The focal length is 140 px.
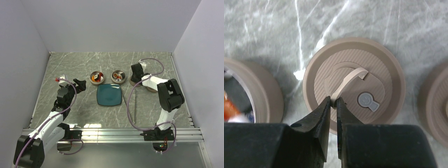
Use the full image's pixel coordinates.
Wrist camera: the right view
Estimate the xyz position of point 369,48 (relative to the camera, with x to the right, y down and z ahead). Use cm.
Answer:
(3.3, -3.7, 14.7)

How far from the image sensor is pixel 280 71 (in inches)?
7.26

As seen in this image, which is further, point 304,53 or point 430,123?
point 304,53

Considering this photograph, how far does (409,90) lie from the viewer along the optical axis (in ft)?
0.543

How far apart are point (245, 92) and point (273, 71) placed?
0.053m

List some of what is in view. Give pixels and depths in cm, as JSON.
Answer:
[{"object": "beige lid handle", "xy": [348, 77], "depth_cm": 14.7}]

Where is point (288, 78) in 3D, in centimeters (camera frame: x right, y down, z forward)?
(-6.7, -0.6, 18.4)

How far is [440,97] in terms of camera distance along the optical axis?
145mm

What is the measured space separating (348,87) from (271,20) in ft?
0.439

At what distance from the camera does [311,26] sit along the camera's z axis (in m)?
0.172

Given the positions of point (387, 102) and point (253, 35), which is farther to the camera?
point (253, 35)

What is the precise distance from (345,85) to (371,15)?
89mm

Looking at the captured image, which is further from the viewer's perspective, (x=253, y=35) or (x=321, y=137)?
(x=253, y=35)

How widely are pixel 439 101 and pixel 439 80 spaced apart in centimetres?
2.2

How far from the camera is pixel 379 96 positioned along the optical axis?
5.97 inches

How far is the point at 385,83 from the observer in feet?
0.494

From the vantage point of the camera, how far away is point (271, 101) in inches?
6.02

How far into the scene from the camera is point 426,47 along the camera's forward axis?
157 millimetres
